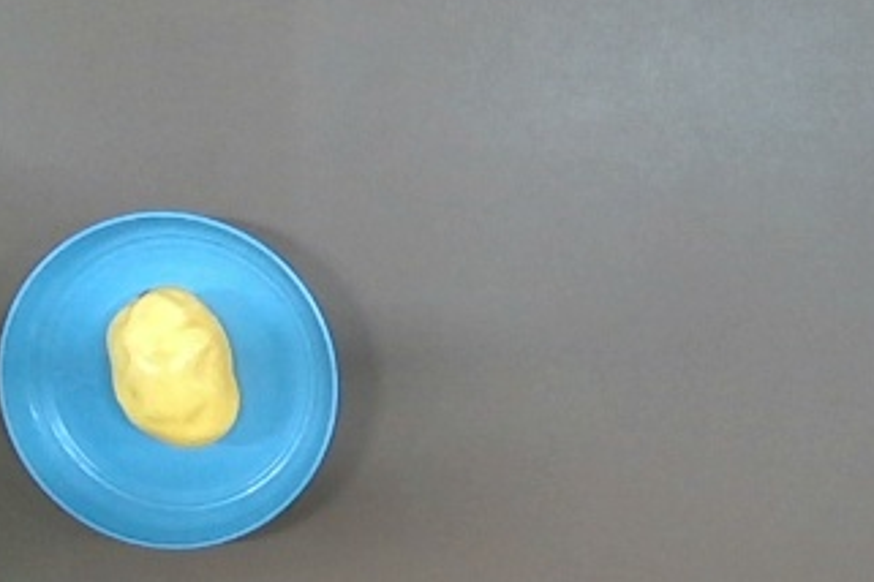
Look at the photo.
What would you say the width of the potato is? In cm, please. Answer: 6.4
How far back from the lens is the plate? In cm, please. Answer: 61.9
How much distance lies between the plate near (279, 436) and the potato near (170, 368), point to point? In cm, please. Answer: 8.1
